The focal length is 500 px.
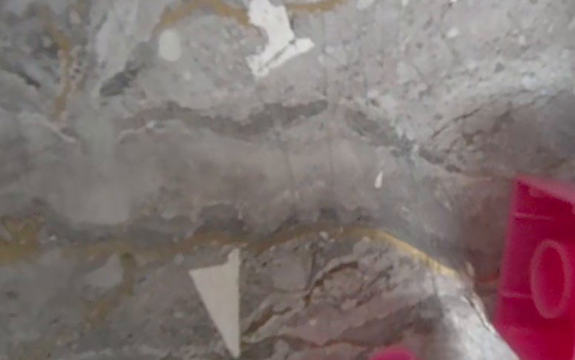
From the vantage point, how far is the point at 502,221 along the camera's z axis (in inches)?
3.95

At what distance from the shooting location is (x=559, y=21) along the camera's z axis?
0.307 ft

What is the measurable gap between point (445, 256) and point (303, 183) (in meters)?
0.03

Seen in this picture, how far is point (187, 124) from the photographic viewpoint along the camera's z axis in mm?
99

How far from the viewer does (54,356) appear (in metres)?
0.11

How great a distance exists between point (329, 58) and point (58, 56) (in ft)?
0.16

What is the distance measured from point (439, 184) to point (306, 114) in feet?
0.10

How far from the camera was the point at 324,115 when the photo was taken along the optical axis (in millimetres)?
98

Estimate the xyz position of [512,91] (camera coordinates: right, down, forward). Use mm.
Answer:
(46, -17, 96)

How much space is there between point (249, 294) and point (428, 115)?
4.9cm

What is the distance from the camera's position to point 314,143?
99mm

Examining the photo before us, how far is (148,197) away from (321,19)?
45mm

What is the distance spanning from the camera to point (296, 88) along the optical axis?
9.7cm

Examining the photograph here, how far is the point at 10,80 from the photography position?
99 millimetres

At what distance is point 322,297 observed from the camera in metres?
0.10

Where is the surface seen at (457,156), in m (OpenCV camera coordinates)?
(0.035, -0.004, 0.098)

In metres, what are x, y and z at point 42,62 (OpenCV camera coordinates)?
(-0.042, -0.020, 0.098)

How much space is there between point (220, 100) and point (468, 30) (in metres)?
0.05
